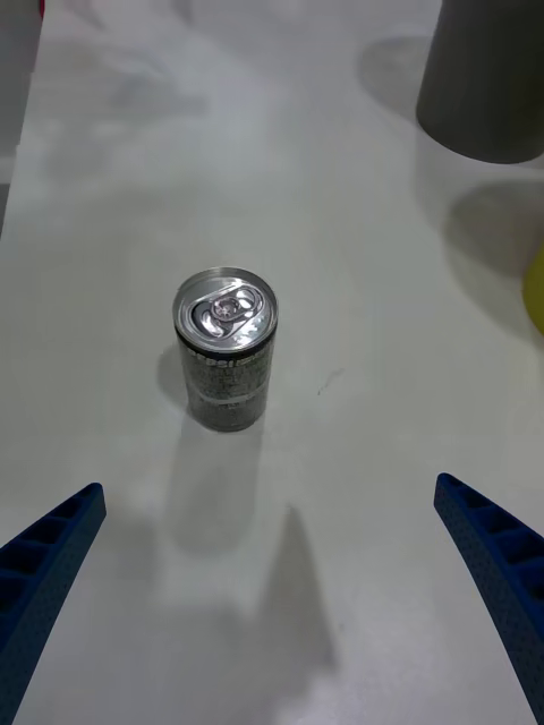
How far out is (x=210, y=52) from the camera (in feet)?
1.77

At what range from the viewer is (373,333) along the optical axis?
0.34 metres

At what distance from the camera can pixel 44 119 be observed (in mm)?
445

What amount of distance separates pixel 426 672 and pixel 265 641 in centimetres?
8.5

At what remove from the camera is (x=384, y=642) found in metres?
0.23

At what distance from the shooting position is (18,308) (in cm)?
32.4

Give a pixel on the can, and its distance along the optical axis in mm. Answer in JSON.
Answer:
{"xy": [227, 363], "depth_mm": 211}

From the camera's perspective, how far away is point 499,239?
405mm

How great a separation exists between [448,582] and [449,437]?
0.09 m

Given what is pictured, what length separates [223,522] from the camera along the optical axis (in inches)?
10.13

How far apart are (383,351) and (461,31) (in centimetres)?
31.8

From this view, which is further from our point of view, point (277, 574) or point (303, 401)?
point (303, 401)

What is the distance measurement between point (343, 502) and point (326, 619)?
6.4 cm

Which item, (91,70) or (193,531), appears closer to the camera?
(193,531)

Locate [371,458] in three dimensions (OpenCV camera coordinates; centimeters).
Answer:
(6.7, 5.9, 28.7)

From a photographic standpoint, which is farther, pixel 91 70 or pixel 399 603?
pixel 91 70

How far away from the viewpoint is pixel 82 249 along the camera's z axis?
0.36 m

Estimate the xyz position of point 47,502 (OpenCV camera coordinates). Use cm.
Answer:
(-12.7, 7.9, 25.5)
